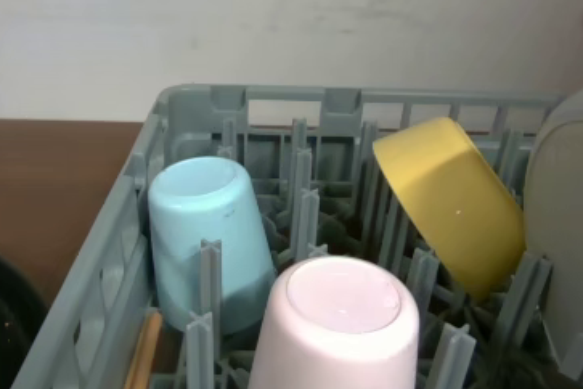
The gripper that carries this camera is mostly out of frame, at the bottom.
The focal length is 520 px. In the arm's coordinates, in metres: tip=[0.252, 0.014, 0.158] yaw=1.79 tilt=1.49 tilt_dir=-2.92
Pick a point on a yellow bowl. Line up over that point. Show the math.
Yellow bowl: pixel (455, 200)
Spot straight below the gripper: below the picture
Gap right in the picture: about 0.119 m
Gap up in the picture: about 0.172 m
Picture right, in the arm's axes = (cos(yaw), sin(yaw)) = (cos(1.79), sin(1.79)) = (-0.217, 0.976)
Picture up, in the arm's axes = (-sin(yaw), cos(yaw)) = (-0.976, -0.217)
Move = gap right * picture right + gap up * picture up = 0.119 * (-0.217, 0.976) + 0.172 * (-0.976, -0.217) = (-0.194, 0.079) m
Goal = tip + move = (0.252, 0.014) + (-0.194, 0.079) = (0.058, 0.093) m
Distance to move = sqrt((-0.194)^2 + 0.079^2) = 0.209 m
Lined up to begin with (within 0.02 m)? 0.209 >= 0.02, so no
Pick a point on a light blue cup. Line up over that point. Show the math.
Light blue cup: pixel (203, 203)
Spot straight below the gripper: below the picture
Gap right in the picture: about -0.014 m
Gap up in the picture: about 0.163 m
Picture right, in the arm's axes = (cos(yaw), sin(yaw)) = (cos(1.79), sin(1.79)) = (-0.217, 0.976)
Picture up, in the arm's axes = (-sin(yaw), cos(yaw)) = (-0.976, -0.217)
Move = gap right * picture right + gap up * picture up = -0.014 * (-0.217, 0.976) + 0.163 * (-0.976, -0.217) = (-0.156, -0.049) m
Goal = tip + move = (0.252, 0.014) + (-0.156, -0.049) = (0.096, -0.035) m
Distance to move = sqrt((-0.156)^2 + (-0.049)^2) = 0.164 m
Lined up to begin with (within 0.02 m)? 0.164 >= 0.02, so no
